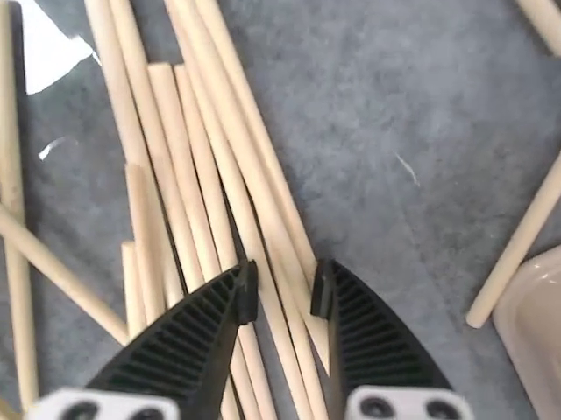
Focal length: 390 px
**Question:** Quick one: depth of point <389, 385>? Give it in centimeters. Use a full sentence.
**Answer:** The estimated depth of point <389, 385> from the camera is 8.2 cm.

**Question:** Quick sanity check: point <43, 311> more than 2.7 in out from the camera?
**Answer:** Yes

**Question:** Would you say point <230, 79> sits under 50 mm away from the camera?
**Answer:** No

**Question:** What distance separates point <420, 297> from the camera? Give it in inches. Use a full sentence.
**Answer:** Point <420, 297> is at a depth of 5.3 in.

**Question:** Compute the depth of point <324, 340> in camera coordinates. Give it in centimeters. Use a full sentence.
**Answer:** Point <324, 340> is at a depth of 13.1 cm.

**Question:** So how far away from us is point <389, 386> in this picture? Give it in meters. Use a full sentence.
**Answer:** The distance between the lens and point <389, 386> is 0.081 m.

